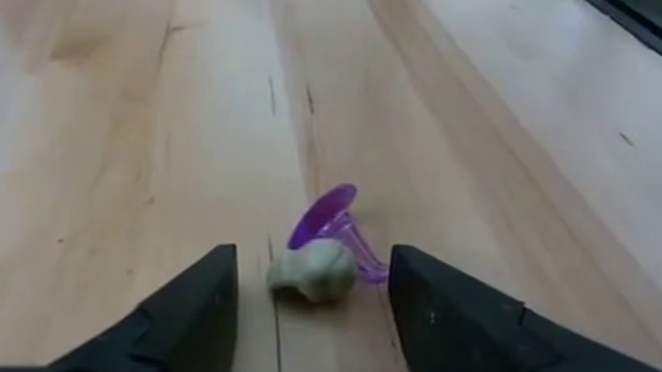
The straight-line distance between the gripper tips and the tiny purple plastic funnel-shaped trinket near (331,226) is 1.0 cm.
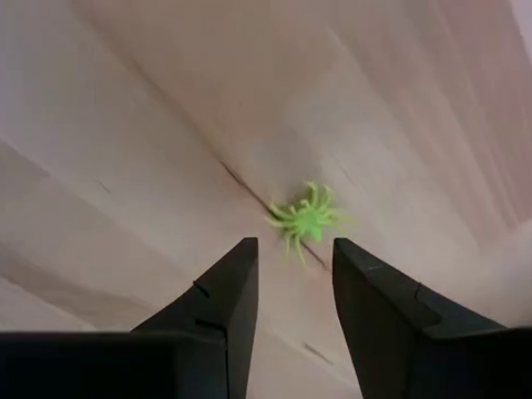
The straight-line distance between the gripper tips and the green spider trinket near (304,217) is 2.3 cm.
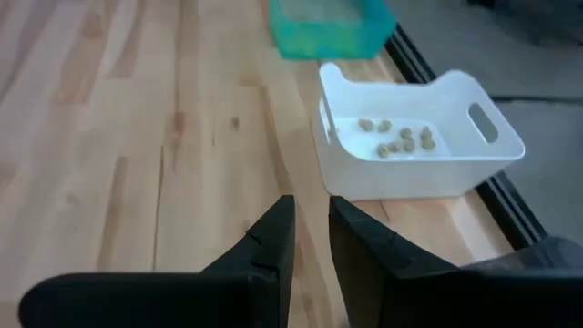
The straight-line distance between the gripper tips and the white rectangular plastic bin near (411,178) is 20.6 cm.
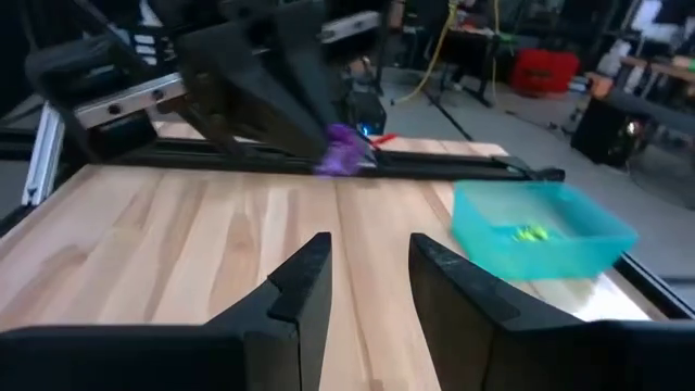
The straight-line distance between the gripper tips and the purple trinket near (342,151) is 5.5 cm.
